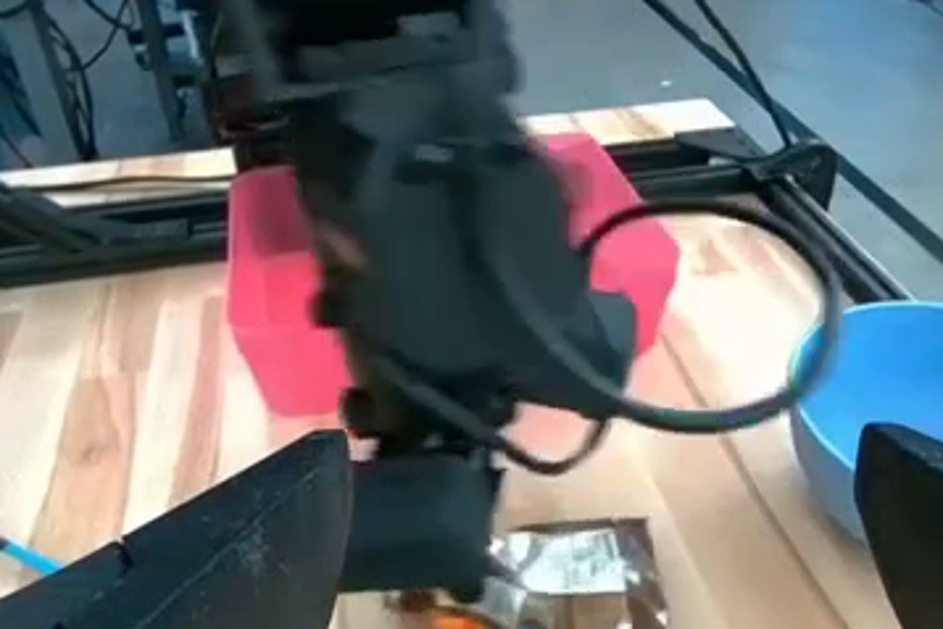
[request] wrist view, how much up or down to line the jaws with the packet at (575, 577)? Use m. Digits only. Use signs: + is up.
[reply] -0.171
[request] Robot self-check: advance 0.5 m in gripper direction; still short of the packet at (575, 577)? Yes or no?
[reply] No
